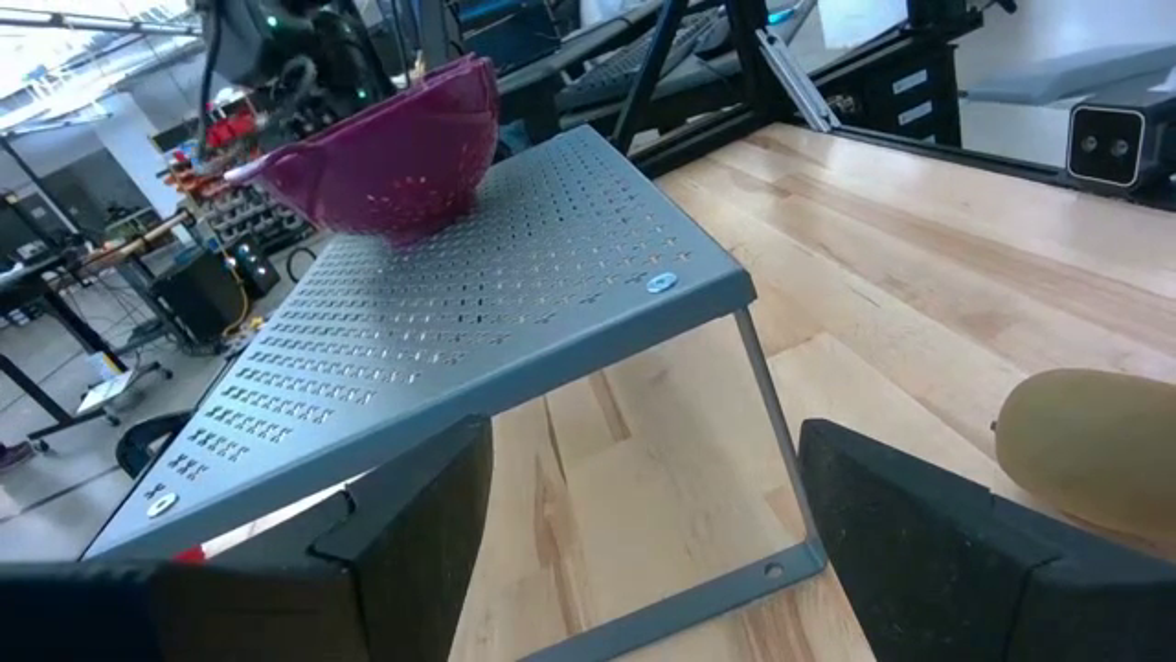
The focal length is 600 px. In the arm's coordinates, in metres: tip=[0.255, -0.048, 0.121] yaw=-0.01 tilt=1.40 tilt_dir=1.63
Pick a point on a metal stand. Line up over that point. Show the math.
Metal stand: pixel (798, 561)
Spot straight below the gripper: below the picture
Gap right in the picture ≈ 0.020 m
Gap up in the picture ≈ 0.080 m
Picture right, in the arm's axes = (cos(yaw), sin(yaw)) = (cos(-0.01), sin(-0.01)) = (1.000, -0.010)
Picture up, in the arm's axes = (-sin(yaw), cos(yaw)) = (0.010, 1.000)
Move = gap right · picture right + gap up · picture up = 0.020 · (1.000, -0.010) + 0.080 · (0.010, 1.000) = (0.021, 0.080) m
Goal = tip + move = (0.255, -0.048) + (0.021, 0.080) = (0.276, 0.032) m
Distance to move = √(0.021² + 0.080²) = 0.083 m
Lined up already (within 0.02 m)? 0.083 ≥ 0.02, so no
